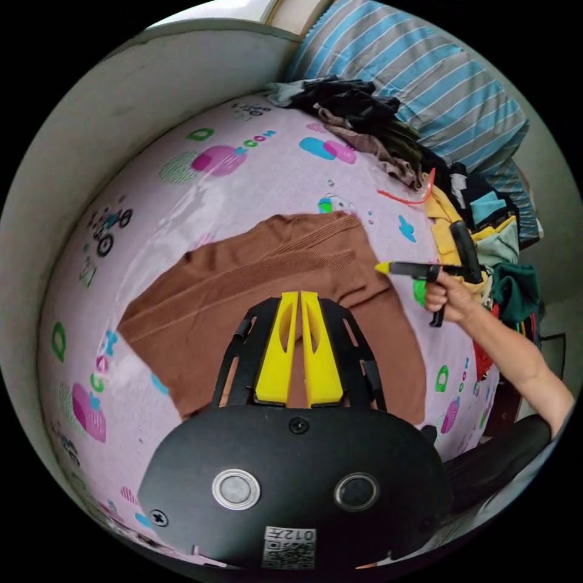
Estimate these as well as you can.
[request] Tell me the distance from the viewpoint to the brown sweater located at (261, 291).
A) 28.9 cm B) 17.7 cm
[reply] A) 28.9 cm
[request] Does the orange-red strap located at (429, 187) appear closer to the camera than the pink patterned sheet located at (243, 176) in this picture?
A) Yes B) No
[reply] B) No
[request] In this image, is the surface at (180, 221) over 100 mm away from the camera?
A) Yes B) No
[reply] A) Yes
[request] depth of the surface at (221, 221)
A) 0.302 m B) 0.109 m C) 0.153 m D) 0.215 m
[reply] A) 0.302 m
